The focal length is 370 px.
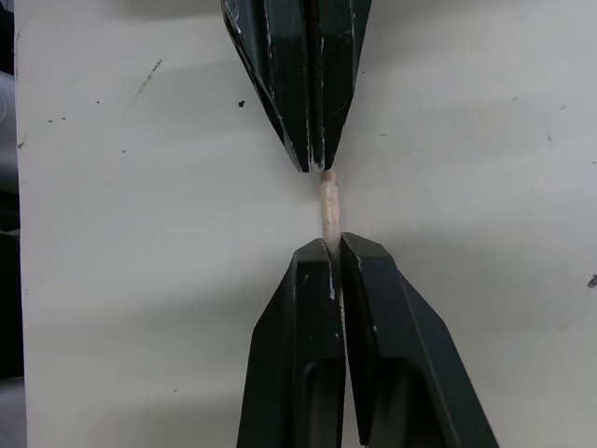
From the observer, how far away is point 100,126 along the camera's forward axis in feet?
0.38

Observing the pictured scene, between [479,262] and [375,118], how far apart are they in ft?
0.17

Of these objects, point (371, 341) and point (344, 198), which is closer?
point (371, 341)

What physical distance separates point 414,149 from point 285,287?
0.07 meters

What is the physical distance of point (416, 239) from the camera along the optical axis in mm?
106

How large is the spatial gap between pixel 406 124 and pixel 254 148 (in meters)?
0.05

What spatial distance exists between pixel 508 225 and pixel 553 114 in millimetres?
43

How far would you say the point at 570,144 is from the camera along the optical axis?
11.5 cm

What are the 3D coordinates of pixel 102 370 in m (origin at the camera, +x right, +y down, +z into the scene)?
(-0.054, 0.041, 0.099)

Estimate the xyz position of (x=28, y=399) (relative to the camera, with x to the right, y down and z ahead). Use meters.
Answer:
(-0.073, 0.048, 0.097)

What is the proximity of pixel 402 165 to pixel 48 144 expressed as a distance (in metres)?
0.11

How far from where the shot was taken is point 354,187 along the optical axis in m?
0.11

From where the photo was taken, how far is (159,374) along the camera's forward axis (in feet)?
0.33

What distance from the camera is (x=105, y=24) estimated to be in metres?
0.13

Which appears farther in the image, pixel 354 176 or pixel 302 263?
pixel 354 176

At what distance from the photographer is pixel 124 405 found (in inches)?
3.83

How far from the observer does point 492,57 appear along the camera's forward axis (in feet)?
0.40

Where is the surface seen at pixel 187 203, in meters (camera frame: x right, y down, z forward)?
(-0.034, -0.005, 0.110)

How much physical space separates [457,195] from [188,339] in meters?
0.09

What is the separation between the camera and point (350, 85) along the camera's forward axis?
0.08 m

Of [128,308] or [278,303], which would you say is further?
[128,308]
